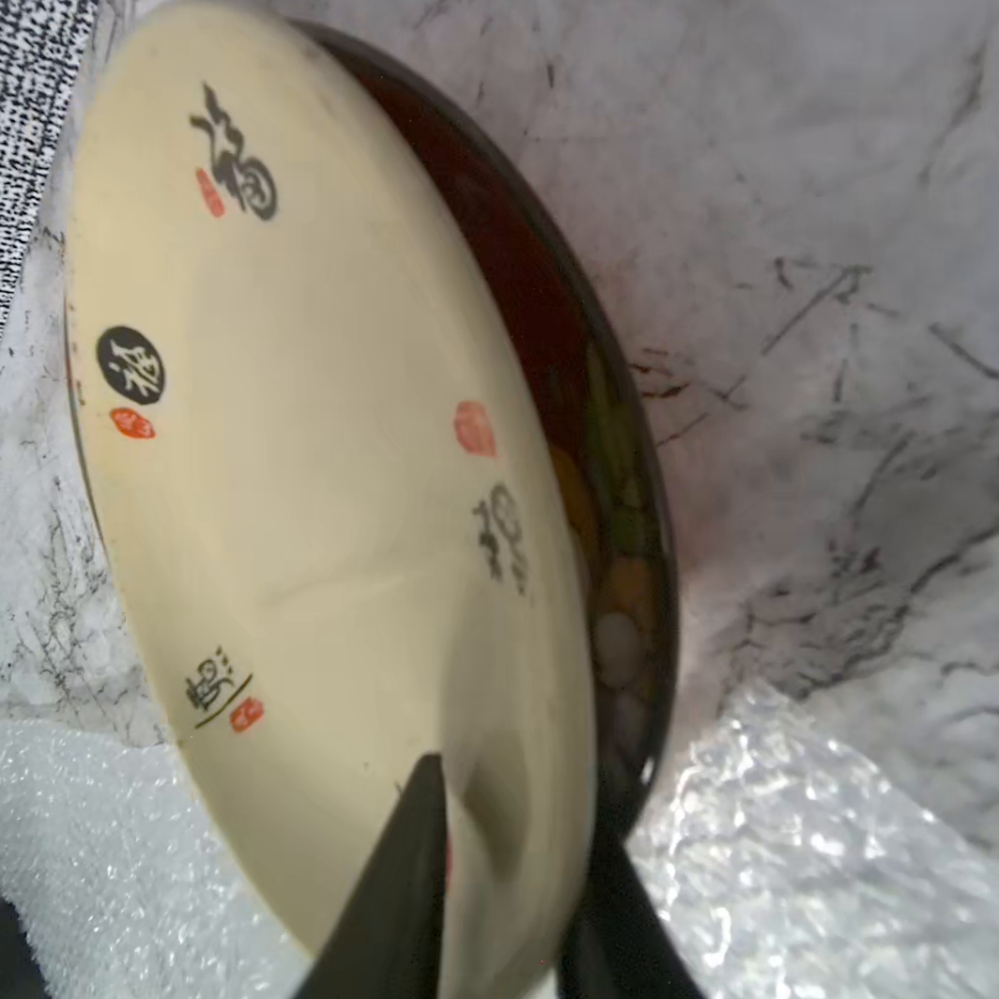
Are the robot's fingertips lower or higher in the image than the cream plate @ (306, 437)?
lower

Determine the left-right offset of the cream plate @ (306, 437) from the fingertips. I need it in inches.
left by 1.5

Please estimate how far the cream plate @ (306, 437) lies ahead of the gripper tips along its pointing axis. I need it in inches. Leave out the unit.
1.9

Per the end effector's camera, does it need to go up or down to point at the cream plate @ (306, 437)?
up

